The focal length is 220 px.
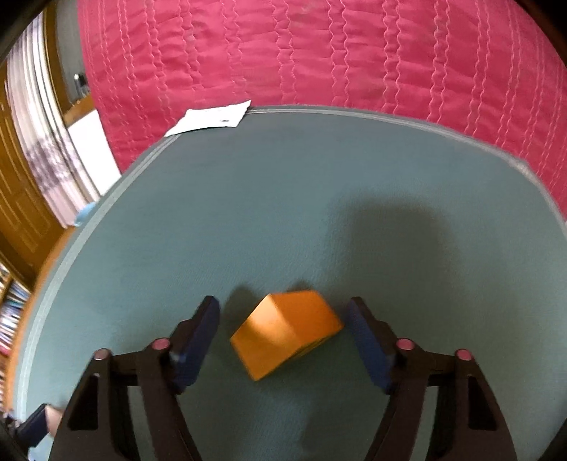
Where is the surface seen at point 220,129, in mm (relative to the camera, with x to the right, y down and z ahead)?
(-99, -162, 319)

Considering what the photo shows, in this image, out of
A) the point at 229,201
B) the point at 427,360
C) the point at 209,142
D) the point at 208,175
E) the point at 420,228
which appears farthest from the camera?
the point at 209,142

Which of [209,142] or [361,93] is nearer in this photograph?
[209,142]

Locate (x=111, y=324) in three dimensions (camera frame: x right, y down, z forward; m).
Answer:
(-0.128, 0.068, 0.118)

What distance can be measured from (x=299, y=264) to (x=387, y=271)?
0.195 feet

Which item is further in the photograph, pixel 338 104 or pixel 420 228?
pixel 338 104

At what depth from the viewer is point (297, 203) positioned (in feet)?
0.603

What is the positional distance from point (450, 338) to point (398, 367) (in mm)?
74

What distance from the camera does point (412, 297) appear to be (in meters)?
0.120

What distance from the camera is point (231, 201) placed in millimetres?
194

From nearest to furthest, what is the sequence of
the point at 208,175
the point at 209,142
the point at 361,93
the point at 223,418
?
1. the point at 223,418
2. the point at 208,175
3. the point at 209,142
4. the point at 361,93

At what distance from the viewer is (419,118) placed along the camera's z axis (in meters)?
0.341

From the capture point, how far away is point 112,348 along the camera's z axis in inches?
4.13

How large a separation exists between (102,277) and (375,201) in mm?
253

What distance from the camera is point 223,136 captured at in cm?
29.7

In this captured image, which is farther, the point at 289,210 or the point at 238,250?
the point at 289,210

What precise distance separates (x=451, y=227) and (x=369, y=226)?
0.269 ft

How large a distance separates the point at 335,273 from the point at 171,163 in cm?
25.4

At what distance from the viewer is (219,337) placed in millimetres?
114

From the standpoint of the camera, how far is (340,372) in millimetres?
96

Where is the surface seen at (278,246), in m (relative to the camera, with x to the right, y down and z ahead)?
(-0.004, 0.011, 0.156)

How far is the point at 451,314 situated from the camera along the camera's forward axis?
106mm

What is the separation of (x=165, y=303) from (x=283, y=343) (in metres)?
0.091
